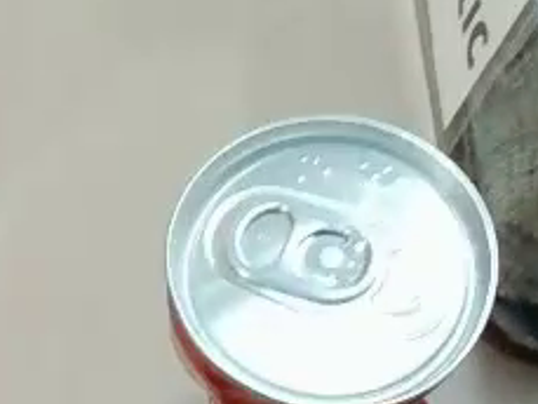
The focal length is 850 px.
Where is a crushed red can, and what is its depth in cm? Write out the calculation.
Pixel: (330, 250)
Edge pixels: (169, 226), (452, 370)
Size in pixels = √((452 - 169)² + (370 - 226)²) = 318 px
True size ≈ 4.9 cm
Depth = focal length × true size / size in pixels = 850 × 4.9 / 318 = 13.1 cm
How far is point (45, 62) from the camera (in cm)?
32.0
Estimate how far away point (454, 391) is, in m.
0.248
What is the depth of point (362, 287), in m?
0.130
